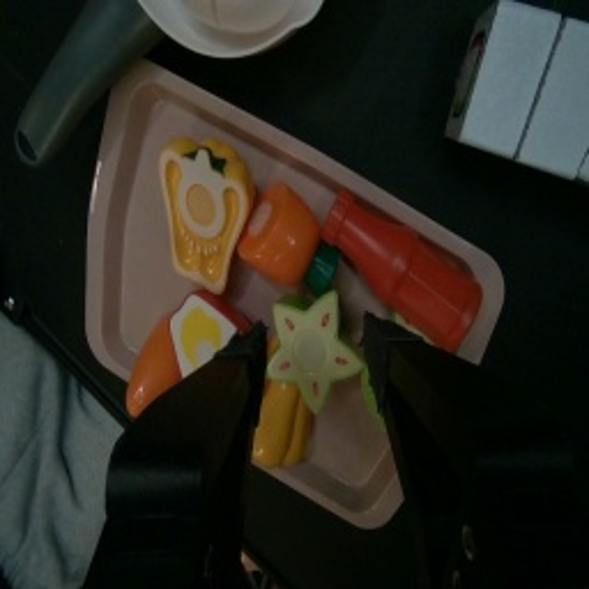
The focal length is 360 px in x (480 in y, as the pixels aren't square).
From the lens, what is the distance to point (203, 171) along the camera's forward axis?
170 millimetres

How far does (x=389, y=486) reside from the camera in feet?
0.687

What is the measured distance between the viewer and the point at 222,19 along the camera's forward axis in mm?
148

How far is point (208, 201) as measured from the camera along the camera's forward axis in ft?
0.569

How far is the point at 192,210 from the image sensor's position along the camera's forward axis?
17.6 cm

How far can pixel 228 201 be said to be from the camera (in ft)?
0.562

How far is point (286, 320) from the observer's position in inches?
7.12

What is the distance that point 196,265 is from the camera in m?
0.187

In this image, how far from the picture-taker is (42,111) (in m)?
0.167
